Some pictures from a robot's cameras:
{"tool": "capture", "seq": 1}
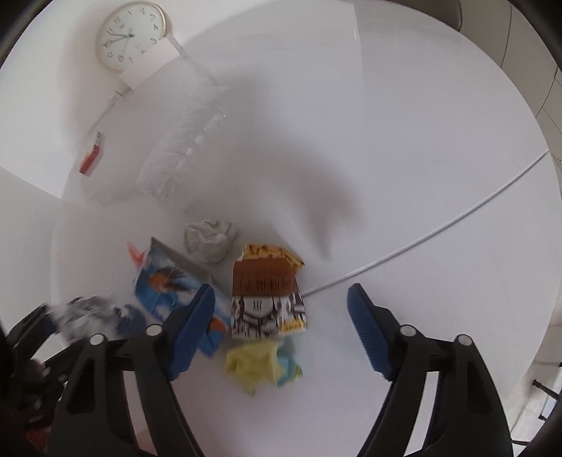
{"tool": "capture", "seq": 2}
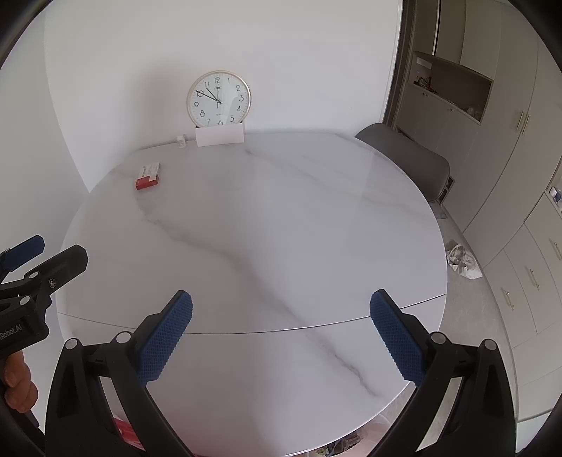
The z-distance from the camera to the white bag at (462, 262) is 126.2 cm.
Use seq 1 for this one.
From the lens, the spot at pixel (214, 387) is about 14.9 cm away.
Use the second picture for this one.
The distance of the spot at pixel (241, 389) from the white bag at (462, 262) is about 180.5 cm.
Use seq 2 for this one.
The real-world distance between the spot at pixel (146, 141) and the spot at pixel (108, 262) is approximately 63.8 cm.
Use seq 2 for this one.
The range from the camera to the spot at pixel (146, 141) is 79.8 cm.
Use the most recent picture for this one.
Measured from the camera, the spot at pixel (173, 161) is 72.1 cm away.
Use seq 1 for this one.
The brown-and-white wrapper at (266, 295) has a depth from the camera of 13.9 cm.
